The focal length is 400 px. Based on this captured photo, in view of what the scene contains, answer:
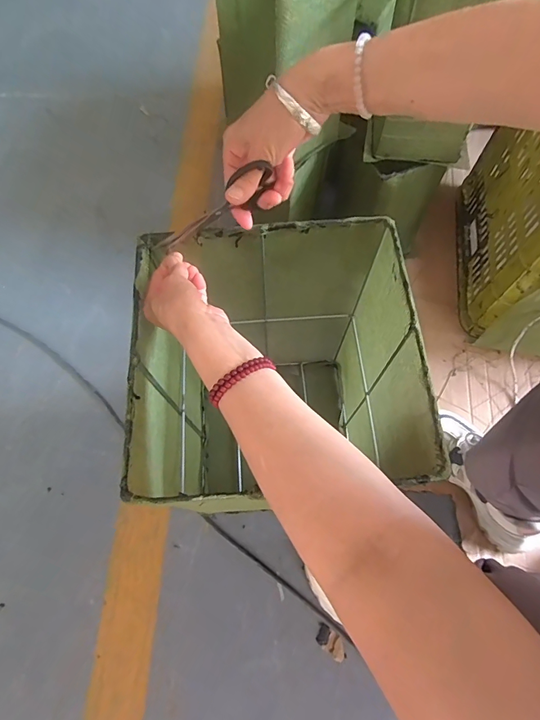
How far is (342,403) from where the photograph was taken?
78.0cm

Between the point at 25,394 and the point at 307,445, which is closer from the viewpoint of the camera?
the point at 307,445

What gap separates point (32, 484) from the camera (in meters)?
0.743

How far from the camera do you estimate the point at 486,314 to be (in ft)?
2.524

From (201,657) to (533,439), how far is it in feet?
1.908

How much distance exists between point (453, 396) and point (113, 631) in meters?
0.721

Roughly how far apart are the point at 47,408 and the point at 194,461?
32.5 centimetres

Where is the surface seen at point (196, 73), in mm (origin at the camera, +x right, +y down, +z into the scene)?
(-200, -777, 1091)

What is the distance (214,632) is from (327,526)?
51.7 centimetres

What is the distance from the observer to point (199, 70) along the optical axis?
1.090m

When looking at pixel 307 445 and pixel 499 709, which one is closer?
pixel 499 709

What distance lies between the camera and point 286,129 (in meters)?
0.341

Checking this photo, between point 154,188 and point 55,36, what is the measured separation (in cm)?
66.3

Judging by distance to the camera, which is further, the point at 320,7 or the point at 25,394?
the point at 25,394

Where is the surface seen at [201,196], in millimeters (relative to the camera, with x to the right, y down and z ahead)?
(-170, -407, 1000)

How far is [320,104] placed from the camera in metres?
0.328

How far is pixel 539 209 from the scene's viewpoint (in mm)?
630

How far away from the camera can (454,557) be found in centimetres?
23.5

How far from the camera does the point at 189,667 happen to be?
623 millimetres

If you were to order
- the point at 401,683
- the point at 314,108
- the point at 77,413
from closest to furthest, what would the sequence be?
the point at 401,683 < the point at 314,108 < the point at 77,413

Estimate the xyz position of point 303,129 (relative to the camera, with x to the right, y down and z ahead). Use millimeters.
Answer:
(28, -196, 342)

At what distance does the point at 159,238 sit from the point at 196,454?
0.423m

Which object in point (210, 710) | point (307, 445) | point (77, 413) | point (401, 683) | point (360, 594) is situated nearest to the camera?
point (401, 683)
